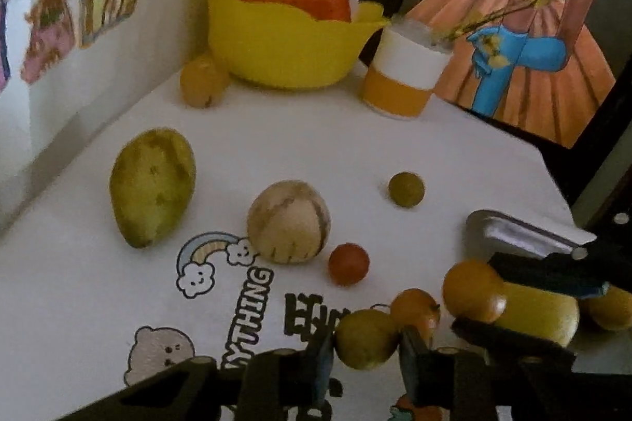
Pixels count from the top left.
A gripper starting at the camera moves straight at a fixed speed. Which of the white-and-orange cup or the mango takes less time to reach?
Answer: the mango
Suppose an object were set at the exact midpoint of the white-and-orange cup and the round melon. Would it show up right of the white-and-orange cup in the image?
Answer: no
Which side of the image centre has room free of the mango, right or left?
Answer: right
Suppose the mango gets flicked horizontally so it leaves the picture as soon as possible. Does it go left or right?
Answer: left
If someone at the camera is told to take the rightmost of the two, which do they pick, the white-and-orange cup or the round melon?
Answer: the white-and-orange cup
